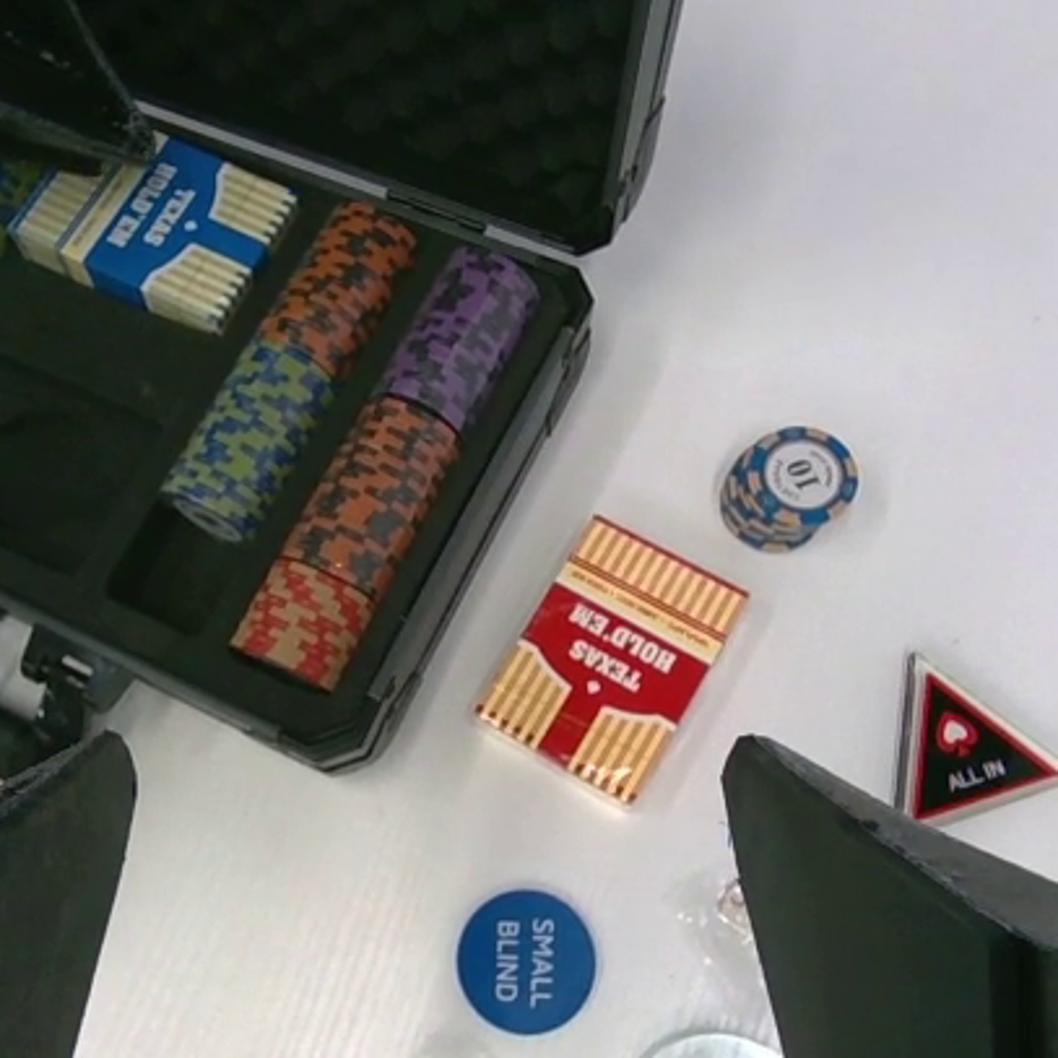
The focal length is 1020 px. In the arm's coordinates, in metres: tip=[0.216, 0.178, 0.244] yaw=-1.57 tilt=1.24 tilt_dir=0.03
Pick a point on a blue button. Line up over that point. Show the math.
Blue button: at (526, 963)
Where the gripper would land: (493, 906)
Offset right in the picture: about 0.011 m
Offset up in the picture: about -0.019 m
Picture right, in the arm's axes = (cos(yaw), sin(yaw)) = (cos(-1.57), sin(-1.57)) = (0.001, -1.000)
Picture up, in the arm's axes = (-sin(yaw), cos(yaw)) = (1.000, 0.001)
Move = offset right * picture right + offset up * picture up = 0.011 * (0.001, -1.000) + (-0.019) * (1.000, 0.001) = (-0.019, -0.011) m
Goal = tip + move = (0.216, 0.178) + (-0.019, -0.011) = (0.197, 0.167) m
Length of the move = sqrt((-0.019)^2 + (-0.011)^2) = 0.022 m
Lined up to begin with (within 0.02 m)? 0.022 >= 0.02, so no
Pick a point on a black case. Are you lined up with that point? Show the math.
Black case: at (482, 110)
Where the gripper would land: (493, 906)
Offset right in the picture: about 0.002 m
Offset up in the picture: about 0.269 m
Picture right, in the arm's axes = (cos(yaw), sin(yaw)) = (cos(-1.57), sin(-1.57)) = (0.001, -1.000)
Picture up, in the arm's axes = (-sin(yaw), cos(yaw)) = (1.000, 0.001)
Move = offset right * picture right + offset up * picture up = 0.002 * (0.001, -1.000) + 0.269 * (1.000, 0.001) = (0.269, -0.002) m
Goal = tip + move = (0.216, 0.178) + (0.269, -0.002) = (0.485, 0.176) m
Length of the move = sqrt(0.269^2 + (-0.002)^2) = 0.269 m
Lined up (within 0.02 m)? 0.269 >= 0.02, so no
